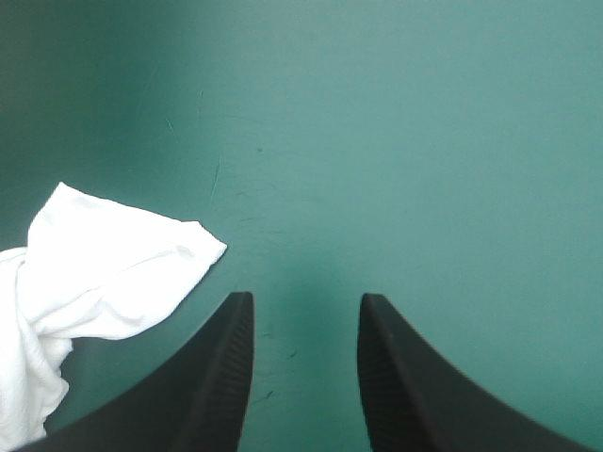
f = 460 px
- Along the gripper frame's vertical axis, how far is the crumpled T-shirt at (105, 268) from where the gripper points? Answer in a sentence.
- The up/down move of the end effector in its own frame that lines it up with the crumpled T-shirt at (105, 268) is 95 mm down.
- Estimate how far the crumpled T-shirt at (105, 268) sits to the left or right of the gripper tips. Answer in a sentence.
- Compared with the fingertips, the crumpled T-shirt at (105, 268) sits off to the side by 147 mm to the left.
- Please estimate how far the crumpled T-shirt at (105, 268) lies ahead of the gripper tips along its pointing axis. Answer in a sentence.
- The forward offset of the crumpled T-shirt at (105, 268) from the gripper's fingertips along the tool axis is 205 mm.
